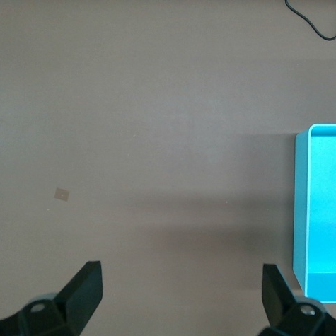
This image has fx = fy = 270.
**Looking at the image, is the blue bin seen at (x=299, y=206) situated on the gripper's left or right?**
right

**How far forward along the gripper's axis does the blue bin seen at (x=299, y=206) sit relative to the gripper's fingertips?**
14 inches

